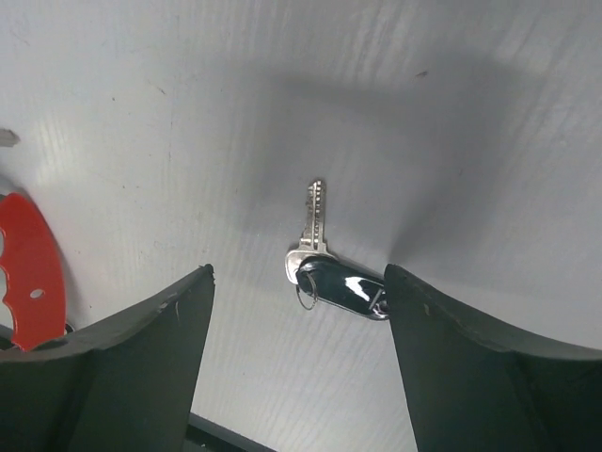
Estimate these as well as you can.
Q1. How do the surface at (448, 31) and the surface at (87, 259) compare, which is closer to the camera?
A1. Closer: the surface at (448, 31)

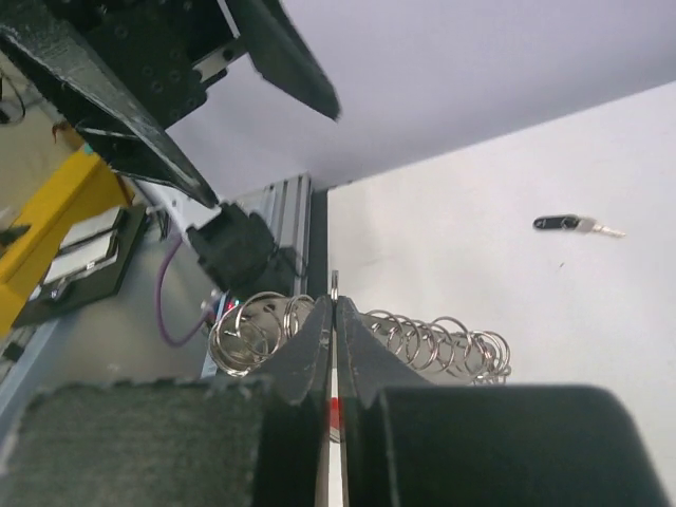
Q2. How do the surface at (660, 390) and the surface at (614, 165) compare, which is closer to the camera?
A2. Closer: the surface at (660, 390)

